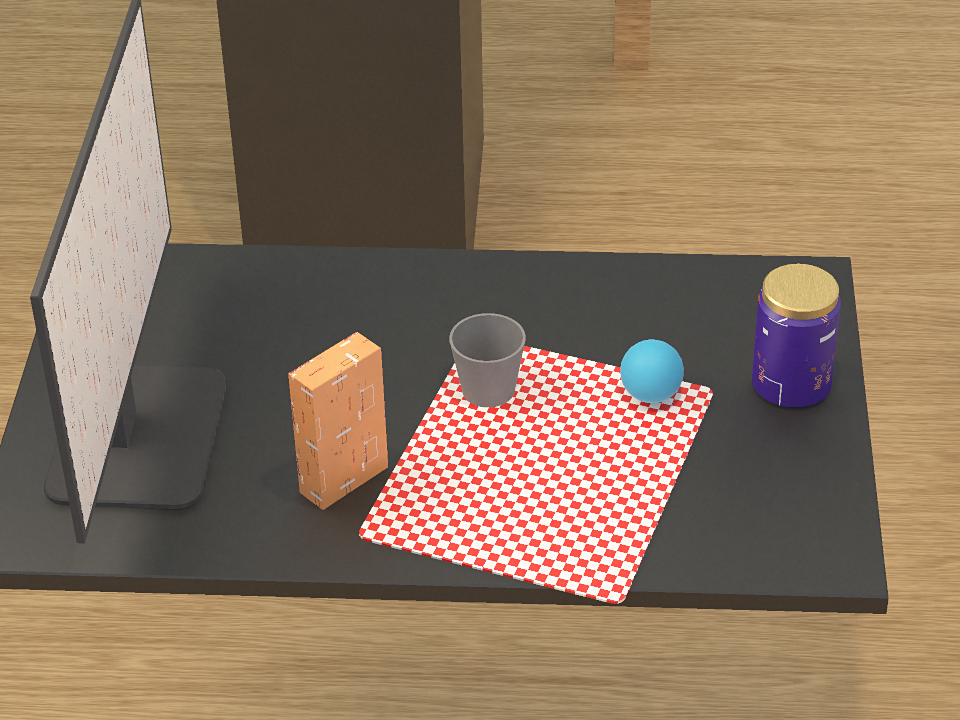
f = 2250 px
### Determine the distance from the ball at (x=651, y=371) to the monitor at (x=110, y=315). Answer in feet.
Roughly 1.9ft in a straight line.

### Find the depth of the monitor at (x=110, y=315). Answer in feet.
Maybe 7.5ft.

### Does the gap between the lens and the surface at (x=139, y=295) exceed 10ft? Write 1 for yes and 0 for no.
0

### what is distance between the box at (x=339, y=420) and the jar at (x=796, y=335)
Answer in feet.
Roughly 1.6ft.

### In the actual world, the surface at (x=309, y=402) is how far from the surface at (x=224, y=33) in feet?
Around 4.7ft.

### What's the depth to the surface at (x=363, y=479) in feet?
Looks like 7.9ft.

